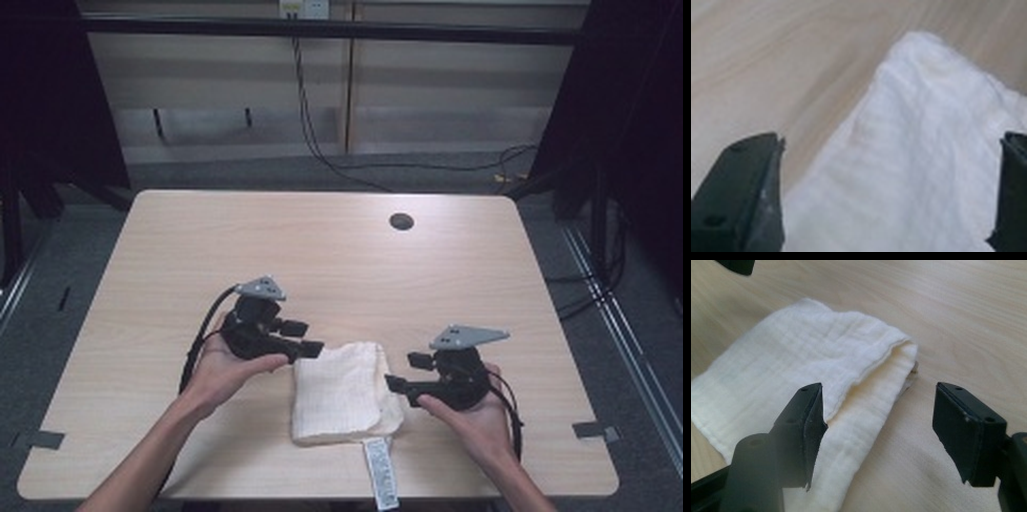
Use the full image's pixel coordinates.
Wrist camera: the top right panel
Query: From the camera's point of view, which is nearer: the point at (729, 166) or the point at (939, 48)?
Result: The point at (729, 166)
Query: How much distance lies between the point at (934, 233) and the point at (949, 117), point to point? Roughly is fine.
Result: Approx. 5 cm
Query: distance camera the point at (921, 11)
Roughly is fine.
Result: Approx. 26 cm
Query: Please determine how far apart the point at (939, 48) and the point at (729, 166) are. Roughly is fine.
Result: Approx. 13 cm
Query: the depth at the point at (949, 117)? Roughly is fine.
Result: Approx. 19 cm
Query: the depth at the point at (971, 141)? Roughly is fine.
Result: Approx. 19 cm
